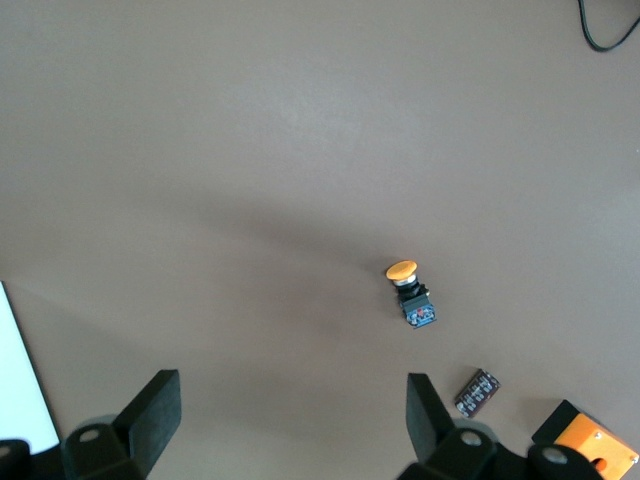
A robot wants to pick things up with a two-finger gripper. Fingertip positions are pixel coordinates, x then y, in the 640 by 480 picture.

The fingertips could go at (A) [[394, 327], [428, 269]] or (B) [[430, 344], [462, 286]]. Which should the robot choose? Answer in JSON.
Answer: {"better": "A", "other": "misses"}

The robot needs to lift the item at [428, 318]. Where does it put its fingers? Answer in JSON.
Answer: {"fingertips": [[390, 301], [431, 282]]}

